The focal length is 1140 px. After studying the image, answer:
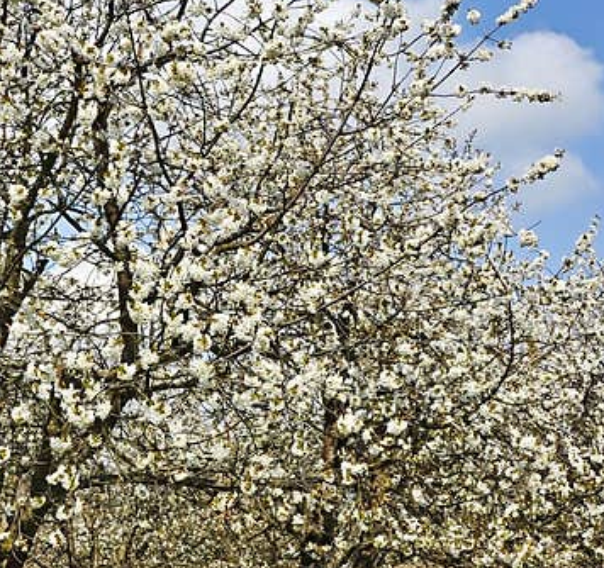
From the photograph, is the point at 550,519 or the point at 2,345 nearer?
the point at 2,345

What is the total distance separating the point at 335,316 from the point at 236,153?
3300 mm

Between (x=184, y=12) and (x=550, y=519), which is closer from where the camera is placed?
(x=184, y=12)

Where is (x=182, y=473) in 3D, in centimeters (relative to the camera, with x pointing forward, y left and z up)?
(1145, 120, -187)

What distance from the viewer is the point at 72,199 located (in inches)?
431

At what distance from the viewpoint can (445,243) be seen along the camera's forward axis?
12917 mm

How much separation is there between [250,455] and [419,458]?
6.16ft

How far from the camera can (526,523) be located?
16860mm

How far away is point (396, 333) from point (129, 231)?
4.12m

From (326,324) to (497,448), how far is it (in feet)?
9.84

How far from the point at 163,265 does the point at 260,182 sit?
52.0 inches

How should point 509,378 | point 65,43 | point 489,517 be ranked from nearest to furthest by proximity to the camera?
1. point 65,43
2. point 509,378
3. point 489,517

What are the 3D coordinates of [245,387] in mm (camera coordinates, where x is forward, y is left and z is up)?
(10811, 544, -960)

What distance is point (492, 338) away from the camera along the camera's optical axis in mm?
14637

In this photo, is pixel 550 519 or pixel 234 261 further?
pixel 550 519

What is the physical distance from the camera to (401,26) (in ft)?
37.4

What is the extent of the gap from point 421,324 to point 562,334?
4.70 metres

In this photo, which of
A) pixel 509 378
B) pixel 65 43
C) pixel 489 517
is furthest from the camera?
pixel 489 517

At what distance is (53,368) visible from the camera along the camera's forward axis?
31.1 feet

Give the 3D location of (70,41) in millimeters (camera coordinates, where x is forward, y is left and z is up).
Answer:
(9665, 2005, 2103)

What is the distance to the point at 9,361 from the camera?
1040 centimetres

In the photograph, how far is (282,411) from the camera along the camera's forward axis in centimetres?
1091

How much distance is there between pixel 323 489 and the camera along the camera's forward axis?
1274cm
